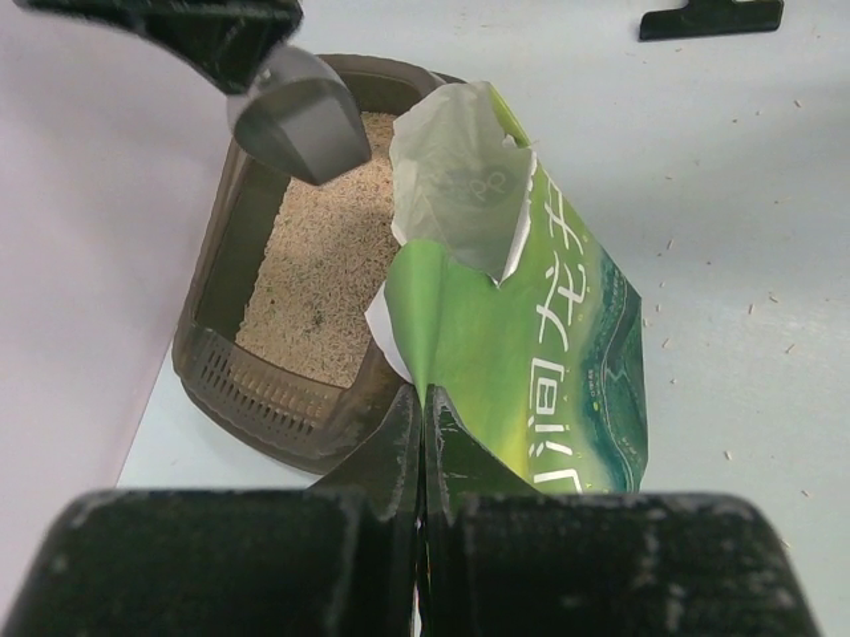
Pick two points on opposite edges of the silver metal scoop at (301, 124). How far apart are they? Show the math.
Real span ≈ 8.0 cm
Edges: (267, 163), (342, 81)
Apparent span = √((342 - 267)² + (163 - 81)²) = 111 px
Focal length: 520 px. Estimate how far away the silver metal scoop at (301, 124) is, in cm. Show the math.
Distance = focal length · real span / apparent span = 520 · 8.0 / 111 = 37.5 cm
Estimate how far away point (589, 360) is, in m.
0.256
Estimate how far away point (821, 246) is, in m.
0.359
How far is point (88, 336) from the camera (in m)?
0.547
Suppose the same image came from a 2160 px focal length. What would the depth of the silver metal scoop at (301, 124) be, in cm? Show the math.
Distance = focal length · real span / apparent span = 2160 · 8.0 / 111 = 155.7 cm
